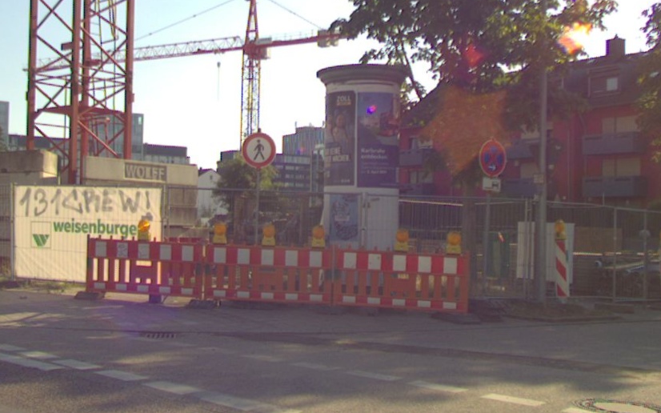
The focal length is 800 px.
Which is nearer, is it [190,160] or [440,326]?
[440,326]

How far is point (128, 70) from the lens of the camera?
20831 millimetres

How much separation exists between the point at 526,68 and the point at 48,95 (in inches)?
486

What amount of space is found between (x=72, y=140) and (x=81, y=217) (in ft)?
18.6

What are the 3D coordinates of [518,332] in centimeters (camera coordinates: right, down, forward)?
(256, 171, 1173)

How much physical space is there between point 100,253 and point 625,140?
46.8 m

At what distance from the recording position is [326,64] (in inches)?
565

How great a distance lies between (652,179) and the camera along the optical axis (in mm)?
54792

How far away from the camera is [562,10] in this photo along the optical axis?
16.5 metres

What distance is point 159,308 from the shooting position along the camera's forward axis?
12.5 meters

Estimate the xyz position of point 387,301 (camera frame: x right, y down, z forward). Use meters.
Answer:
(0.90, 1.50, 13.43)

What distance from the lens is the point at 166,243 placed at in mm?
13454

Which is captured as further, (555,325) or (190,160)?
(190,160)

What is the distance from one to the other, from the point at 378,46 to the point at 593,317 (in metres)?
6.57

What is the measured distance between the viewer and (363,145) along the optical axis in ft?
46.6

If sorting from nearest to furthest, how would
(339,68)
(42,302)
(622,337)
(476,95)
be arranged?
(622,337) → (42,302) → (339,68) → (476,95)

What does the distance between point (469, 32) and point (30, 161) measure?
9.93m

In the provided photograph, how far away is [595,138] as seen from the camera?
56.0 m

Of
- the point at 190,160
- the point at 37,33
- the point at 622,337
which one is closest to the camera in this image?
the point at 622,337

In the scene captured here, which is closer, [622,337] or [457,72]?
[622,337]

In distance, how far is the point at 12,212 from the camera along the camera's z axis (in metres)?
18.0

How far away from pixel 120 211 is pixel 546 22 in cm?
804

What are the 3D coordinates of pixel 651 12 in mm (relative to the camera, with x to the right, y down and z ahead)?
(8985, -5384, 24187)
